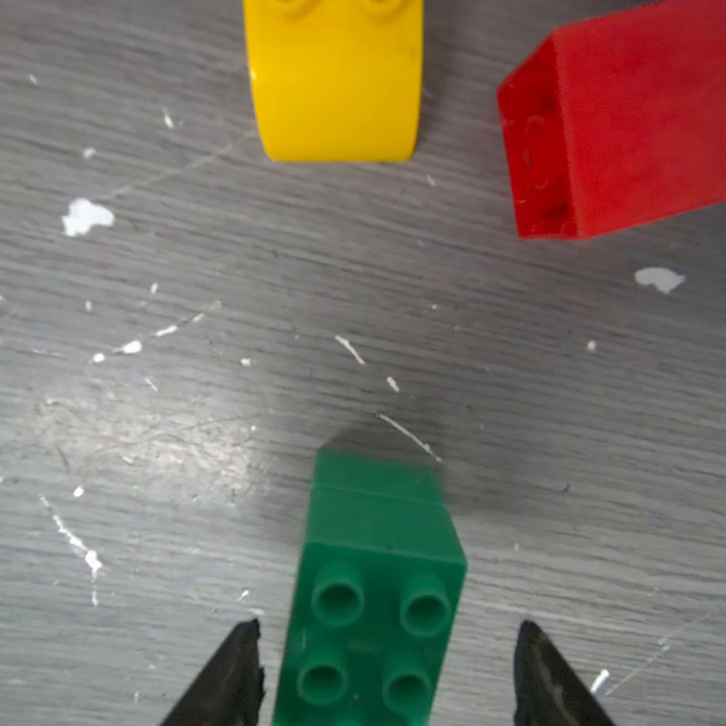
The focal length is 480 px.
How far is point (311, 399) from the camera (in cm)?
12.1
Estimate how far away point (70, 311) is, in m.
0.112
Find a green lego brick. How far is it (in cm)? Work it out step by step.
Location: (384, 564)
Opposite edges: (290, 622), (446, 648)
Size in pixels = √((446 − 290)² + (648 − 622)²) = 158 px
Physical size ≈ 3.1 cm
Depth = focal length × physical size / size in pixels = 480 × 3.1 / 158 = 9.4 cm
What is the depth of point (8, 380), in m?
0.114
